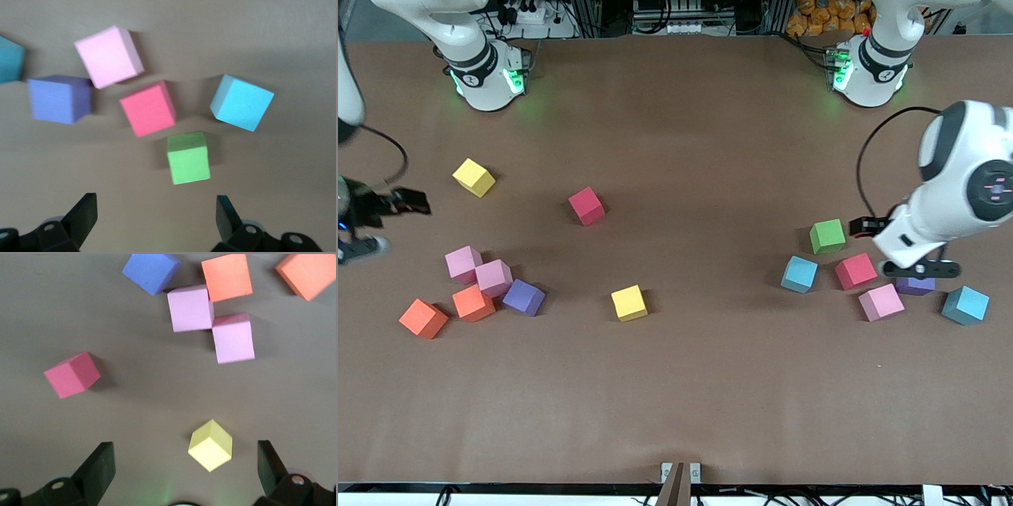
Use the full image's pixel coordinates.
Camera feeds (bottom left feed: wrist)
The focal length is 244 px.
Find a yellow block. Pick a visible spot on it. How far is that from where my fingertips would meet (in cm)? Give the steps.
Where the fingertips would meet: at (186, 444), depth ≈ 16.4 cm
Yellow block: at (210, 445), depth ≈ 46.3 cm
Forward = object depth − fingertip depth = 46.3 − 16.4 = 29.9 cm
Right of the fingertips ≈ 2.5 cm
Down from the fingertips ≈ 11.0 cm
Total distance = √(forward² + right² + down²) = √(29.9² + 2.5² + 11.0²) = 32.0 cm
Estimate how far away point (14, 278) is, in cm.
44.5
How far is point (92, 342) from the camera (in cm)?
47.5
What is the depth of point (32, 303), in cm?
45.9
